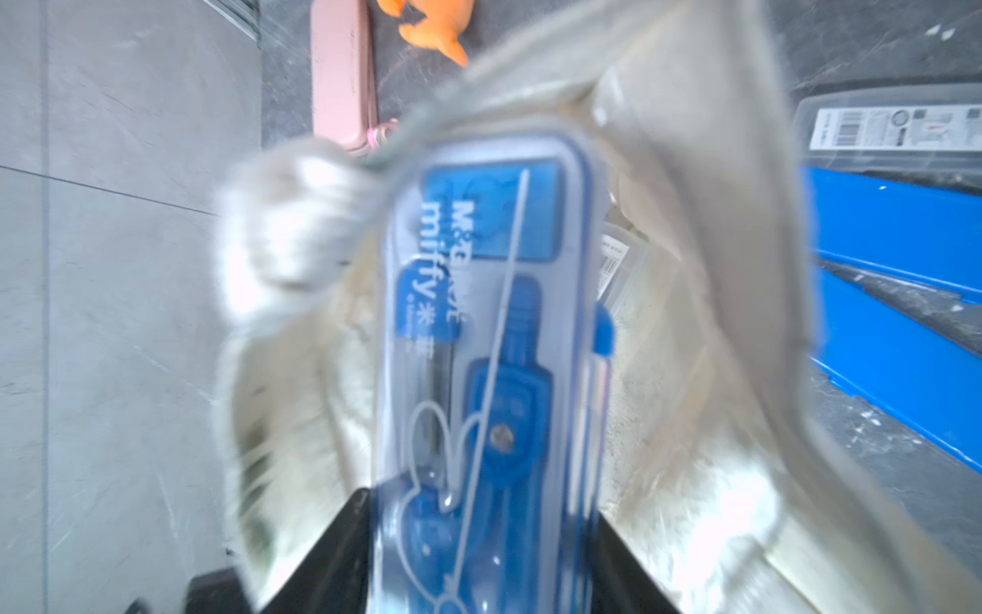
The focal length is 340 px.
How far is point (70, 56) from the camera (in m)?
0.36
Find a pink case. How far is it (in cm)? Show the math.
Position in the image: (342, 73)
Edges: (311, 76), (373, 74)
Apparent span = √((373 − 311)² + (76 − 74)²) = 62 px
Actual span ≈ 7.1 cm
Distance from the camera = focal length × actual span / apparent span = 340 × 7.1 / 62 = 38.9 cm
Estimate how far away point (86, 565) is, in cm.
37.3
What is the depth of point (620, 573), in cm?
6.4
